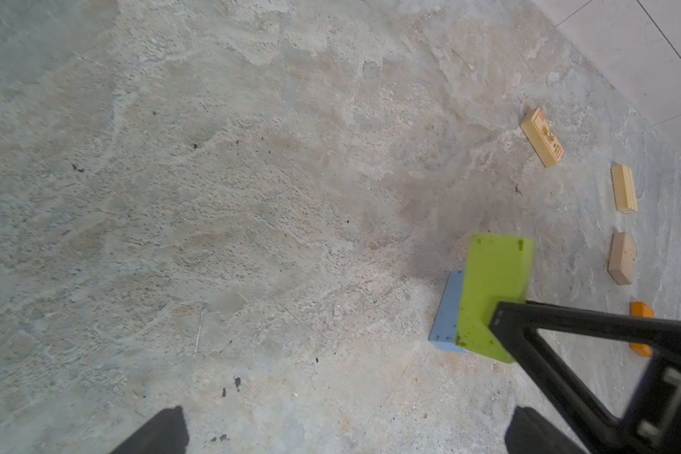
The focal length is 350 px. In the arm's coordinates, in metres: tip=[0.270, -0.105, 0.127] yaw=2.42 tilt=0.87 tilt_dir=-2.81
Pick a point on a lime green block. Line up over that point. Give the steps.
Lime green block: pixel (500, 255)
Spot straight below the gripper: (233, 377)
Gap right in the picture ≈ 0.116 m
Gap up in the picture ≈ 0.060 m
Picture right, in the arm's axes = (cos(yaw), sin(yaw)) = (cos(2.42), sin(2.42)) = (-0.751, 0.661)
Picture up, in the arm's axes = (-sin(yaw), cos(yaw)) = (-0.661, -0.751)
Move = gap right × picture right + gap up × picture up = 0.116 × (-0.751, 0.661) + 0.060 × (-0.661, -0.751) = (-0.127, 0.032) m
Goal = tip + move = (0.270, -0.105) + (-0.127, 0.032) = (0.143, -0.073) m
Length of the move = √((-0.127)² + 0.032²) = 0.131 m
Lined up before the move (within 0.02 m)? 0.131 ≥ 0.02, so no
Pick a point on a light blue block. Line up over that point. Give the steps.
Light blue block: pixel (444, 324)
Spot straight below the gripper: (233, 377)
Gap right in the picture ≈ 0.155 m
Gap up in the picture ≈ 0.027 m
Picture right, in the arm's axes = (cos(yaw), sin(yaw)) = (cos(2.42), sin(2.42)) = (-0.751, 0.661)
Picture up, in the arm's axes = (-sin(yaw), cos(yaw)) = (-0.661, -0.751)
Move = gap right × picture right + gap up × picture up = 0.155 × (-0.751, 0.661) + 0.027 × (-0.661, -0.751) = (-0.134, 0.082) m
Goal = tip + move = (0.270, -0.105) + (-0.134, 0.082) = (0.136, -0.023) m
Length of the move = √((-0.134)² + 0.082²) = 0.157 m
Lined up before the move (within 0.02 m)? 0.157 ≥ 0.02, so no
